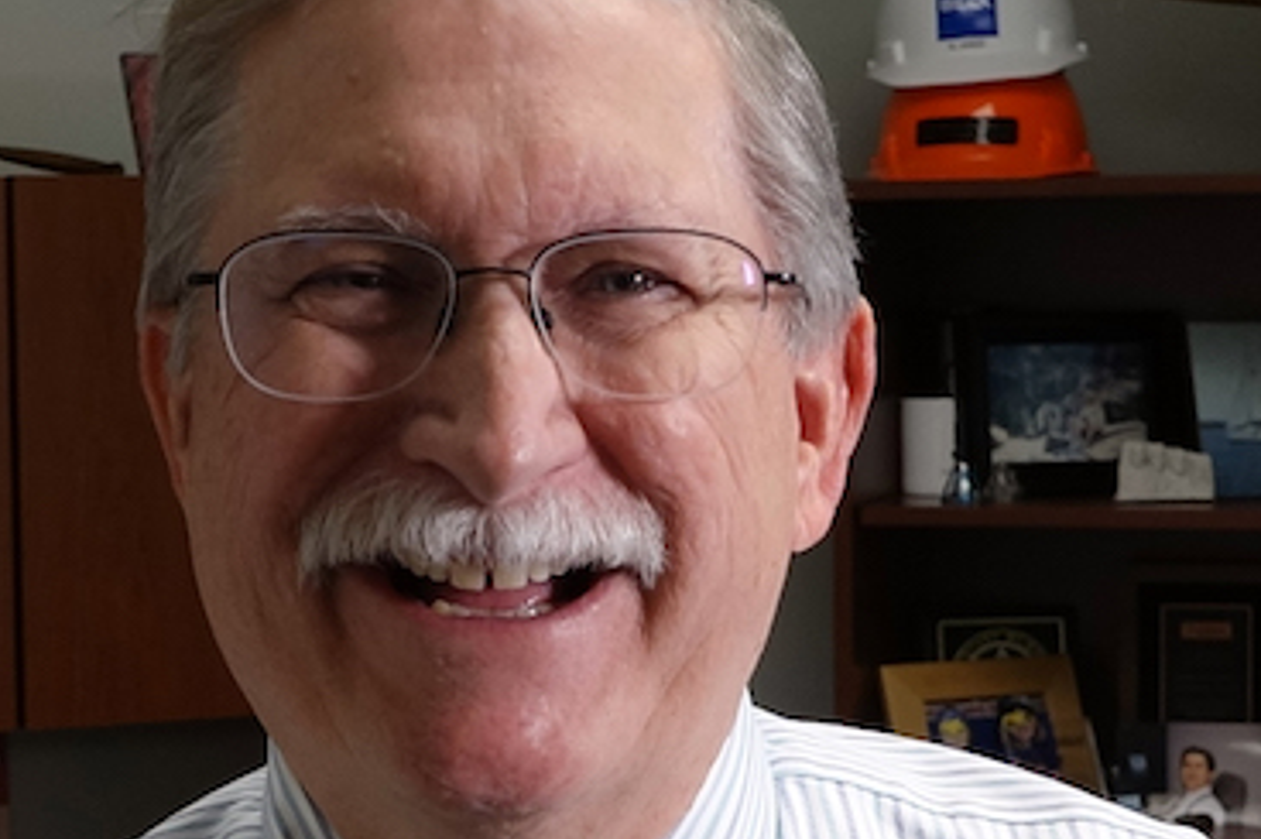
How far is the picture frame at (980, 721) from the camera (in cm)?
269.1
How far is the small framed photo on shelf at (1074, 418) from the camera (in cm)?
271.5
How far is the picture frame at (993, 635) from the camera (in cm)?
281.4
